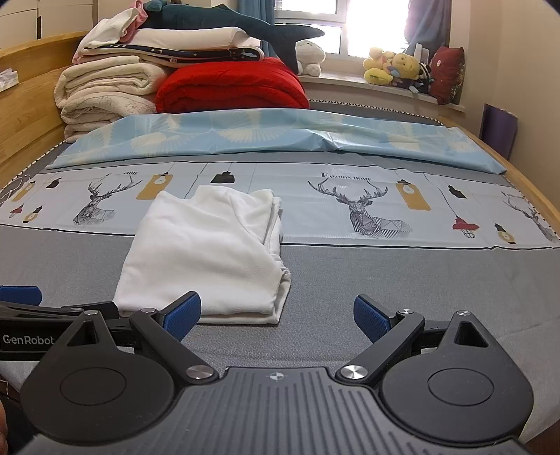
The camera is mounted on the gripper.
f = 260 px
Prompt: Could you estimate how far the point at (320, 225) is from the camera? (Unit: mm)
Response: I'd say 465 millimeters.

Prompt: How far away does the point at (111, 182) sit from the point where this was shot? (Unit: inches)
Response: Somewhere near 23.7 inches.

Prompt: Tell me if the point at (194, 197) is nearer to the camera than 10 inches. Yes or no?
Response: no

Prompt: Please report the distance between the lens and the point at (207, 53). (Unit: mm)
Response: Depth: 796 millimeters.

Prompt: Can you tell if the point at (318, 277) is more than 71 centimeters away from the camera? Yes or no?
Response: no

